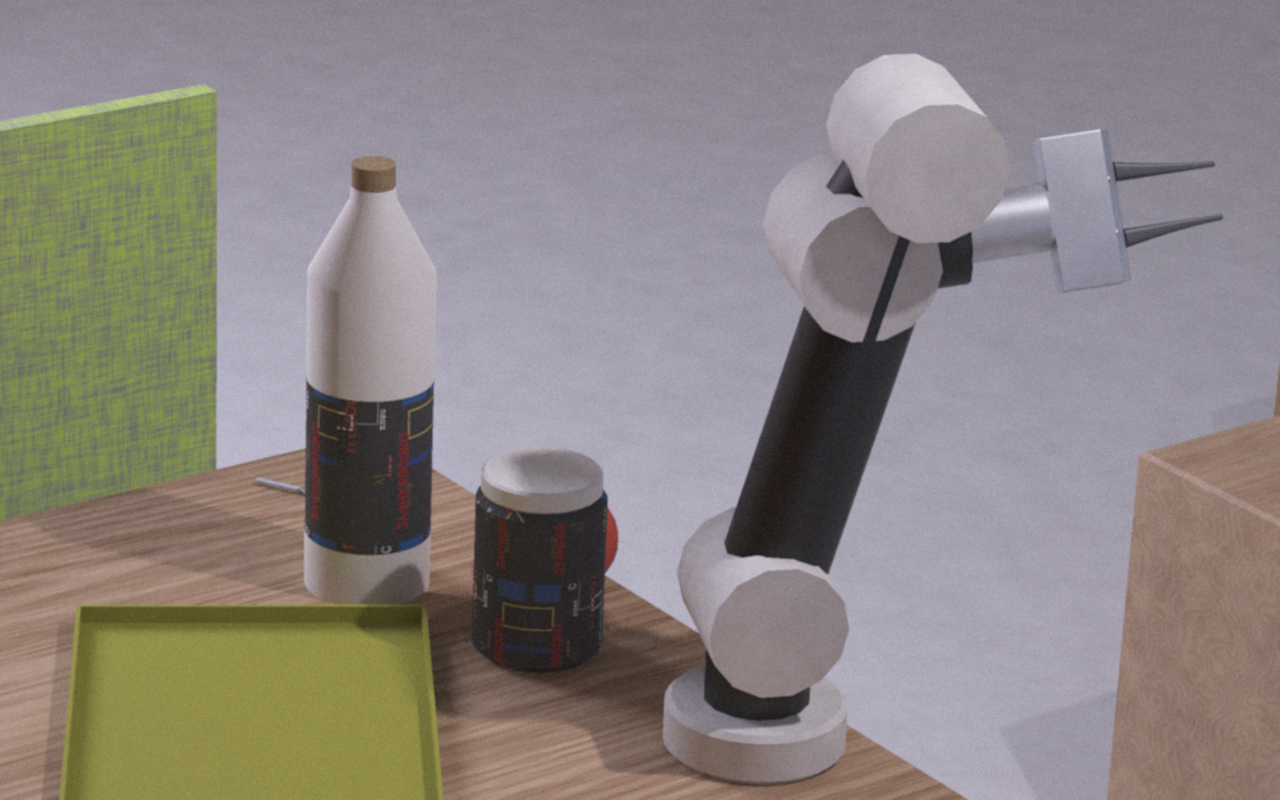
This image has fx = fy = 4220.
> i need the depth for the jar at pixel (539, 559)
9.2 ft
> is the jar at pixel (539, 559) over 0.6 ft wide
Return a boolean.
false
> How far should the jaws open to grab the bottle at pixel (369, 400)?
0.3 ft
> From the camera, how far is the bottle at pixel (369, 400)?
9.4 ft
